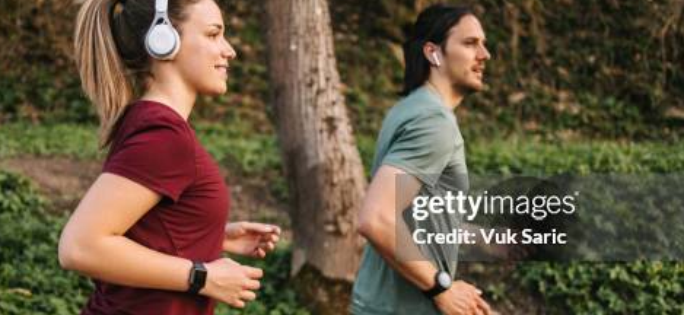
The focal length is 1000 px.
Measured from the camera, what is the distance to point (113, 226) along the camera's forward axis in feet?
7.96

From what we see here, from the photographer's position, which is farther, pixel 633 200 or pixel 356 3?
pixel 356 3

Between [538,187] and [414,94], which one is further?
[538,187]

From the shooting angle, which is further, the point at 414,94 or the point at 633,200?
the point at 633,200

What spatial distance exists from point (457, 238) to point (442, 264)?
0.34ft

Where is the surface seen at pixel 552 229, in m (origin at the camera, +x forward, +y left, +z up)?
(6.28, -1.31, -0.45)

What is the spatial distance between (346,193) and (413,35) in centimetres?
321

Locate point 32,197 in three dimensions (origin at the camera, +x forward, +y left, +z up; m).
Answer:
(8.77, 2.73, -0.36)

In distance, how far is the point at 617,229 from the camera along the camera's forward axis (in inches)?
313

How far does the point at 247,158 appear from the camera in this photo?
10.8 meters

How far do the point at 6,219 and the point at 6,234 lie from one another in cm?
70

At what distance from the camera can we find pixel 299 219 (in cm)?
711

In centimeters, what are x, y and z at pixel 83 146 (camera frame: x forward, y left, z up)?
(1124, 293, 12)

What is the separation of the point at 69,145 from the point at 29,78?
11.2ft

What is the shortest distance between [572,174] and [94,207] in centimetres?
730

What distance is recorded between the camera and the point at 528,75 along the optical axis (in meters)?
14.4

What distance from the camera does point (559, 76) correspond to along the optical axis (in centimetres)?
1434

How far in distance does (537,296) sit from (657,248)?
1043mm

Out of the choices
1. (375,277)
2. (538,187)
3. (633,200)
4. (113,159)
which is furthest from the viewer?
(633,200)

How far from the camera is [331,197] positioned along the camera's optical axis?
6945mm

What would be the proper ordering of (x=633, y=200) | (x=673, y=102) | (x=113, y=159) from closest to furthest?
(x=113, y=159) < (x=633, y=200) < (x=673, y=102)

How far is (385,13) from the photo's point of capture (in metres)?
14.9

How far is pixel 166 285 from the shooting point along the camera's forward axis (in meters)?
2.51
